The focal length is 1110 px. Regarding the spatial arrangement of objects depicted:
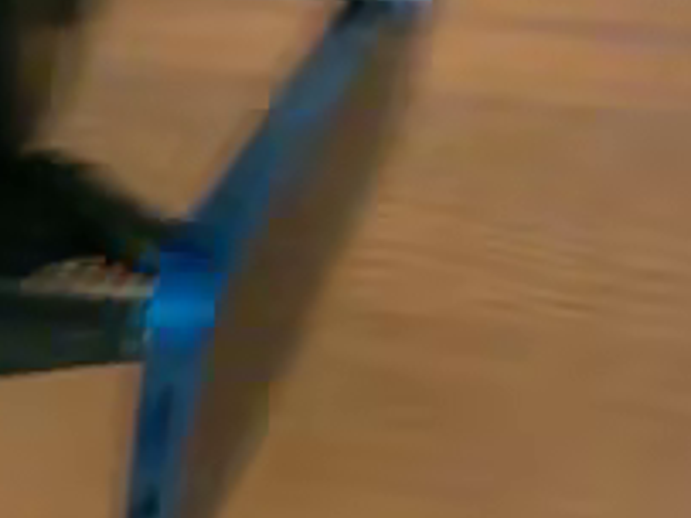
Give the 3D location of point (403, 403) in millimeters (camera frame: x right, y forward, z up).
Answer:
(22, 464, -60)

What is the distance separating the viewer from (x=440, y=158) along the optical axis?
51.2 cm

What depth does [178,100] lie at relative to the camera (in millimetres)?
527

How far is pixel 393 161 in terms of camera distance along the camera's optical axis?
512 millimetres

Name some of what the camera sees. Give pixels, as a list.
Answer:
- phone (270,243)

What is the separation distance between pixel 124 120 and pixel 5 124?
287 millimetres

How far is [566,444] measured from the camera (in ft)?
1.500

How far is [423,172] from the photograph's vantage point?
0.510 meters

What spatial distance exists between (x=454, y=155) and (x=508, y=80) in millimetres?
45

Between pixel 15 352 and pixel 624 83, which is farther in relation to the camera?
pixel 624 83

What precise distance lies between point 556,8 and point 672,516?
236 mm

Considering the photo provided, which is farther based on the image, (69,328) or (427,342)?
(427,342)

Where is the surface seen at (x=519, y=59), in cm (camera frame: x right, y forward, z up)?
(7.5, 53.3, 8.8)

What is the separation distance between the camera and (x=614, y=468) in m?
0.453

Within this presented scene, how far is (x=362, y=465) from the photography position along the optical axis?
453mm

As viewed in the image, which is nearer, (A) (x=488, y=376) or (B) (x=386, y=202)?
(A) (x=488, y=376)

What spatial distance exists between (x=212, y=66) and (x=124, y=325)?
1.082 ft

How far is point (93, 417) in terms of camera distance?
46.2cm
